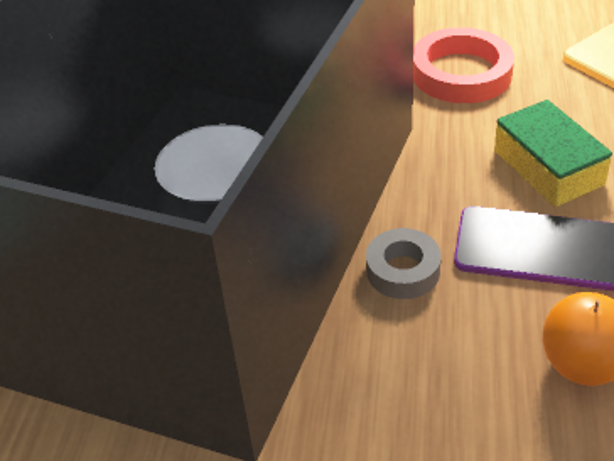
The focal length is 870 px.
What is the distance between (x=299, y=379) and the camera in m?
0.656

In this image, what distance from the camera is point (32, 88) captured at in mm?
698

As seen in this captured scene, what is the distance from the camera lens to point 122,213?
0.471m

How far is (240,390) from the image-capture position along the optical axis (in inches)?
21.70

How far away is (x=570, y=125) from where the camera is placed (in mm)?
779

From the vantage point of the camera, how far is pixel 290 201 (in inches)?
22.01

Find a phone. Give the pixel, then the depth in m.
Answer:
(549, 249), 0.717 m

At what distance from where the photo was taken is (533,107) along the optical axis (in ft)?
2.629

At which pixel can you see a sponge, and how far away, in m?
(552,152), 0.754 m

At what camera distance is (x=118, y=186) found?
0.816m
